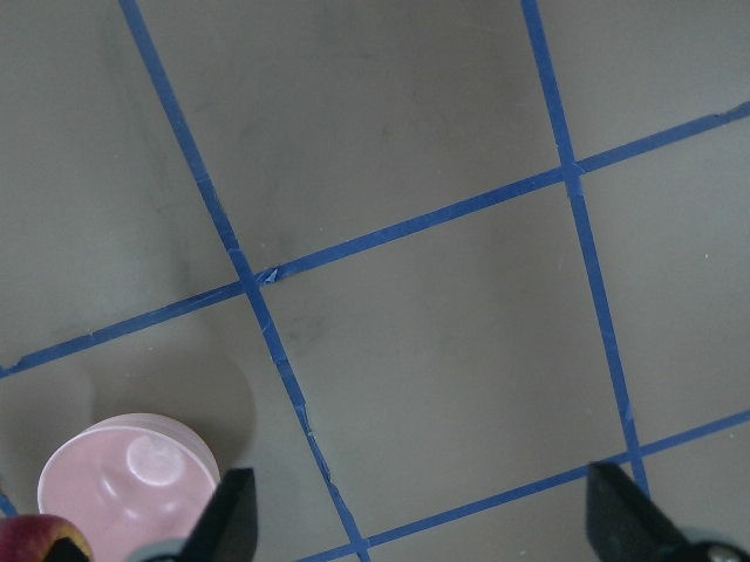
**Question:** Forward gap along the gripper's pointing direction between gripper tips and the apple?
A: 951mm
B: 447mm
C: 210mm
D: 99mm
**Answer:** D

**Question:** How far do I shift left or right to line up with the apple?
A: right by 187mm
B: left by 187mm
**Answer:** B

